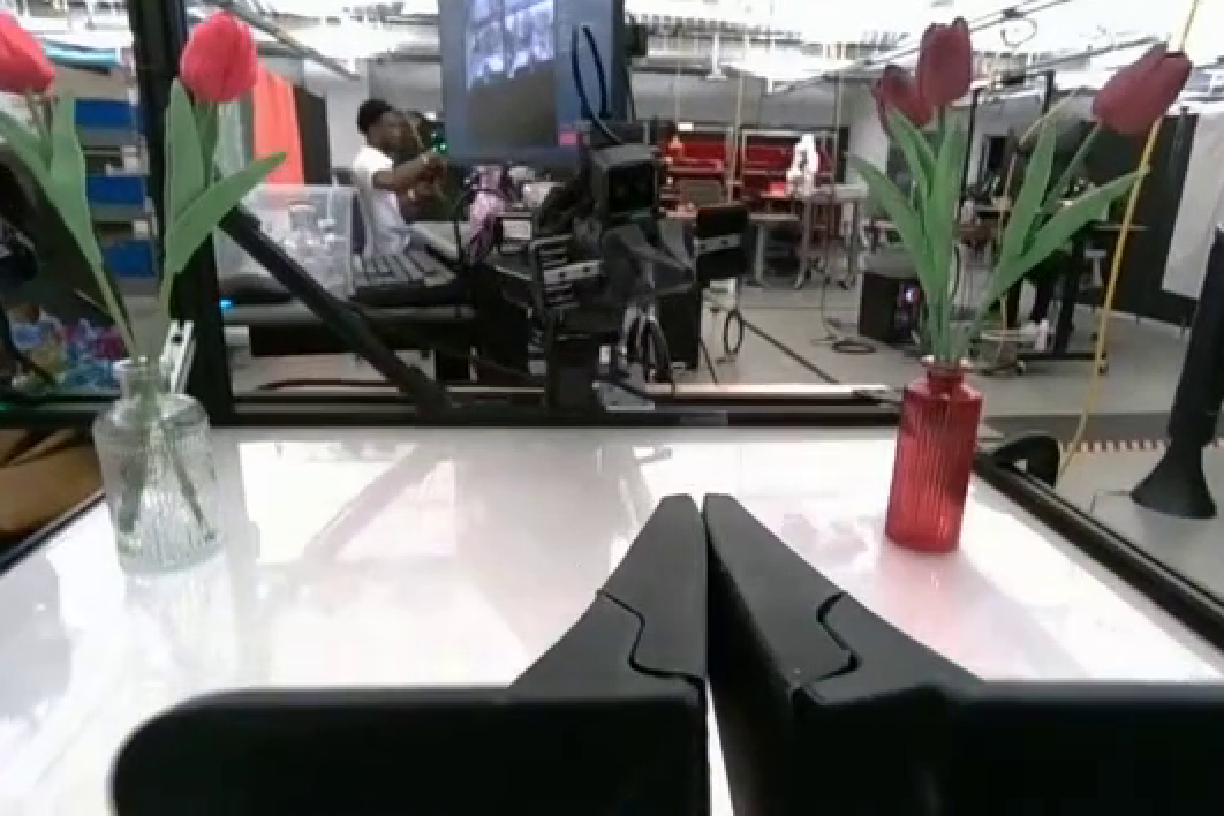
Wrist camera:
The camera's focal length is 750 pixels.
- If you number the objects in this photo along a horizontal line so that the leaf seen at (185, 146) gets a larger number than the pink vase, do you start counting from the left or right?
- Right.
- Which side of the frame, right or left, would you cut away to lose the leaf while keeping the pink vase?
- Left.
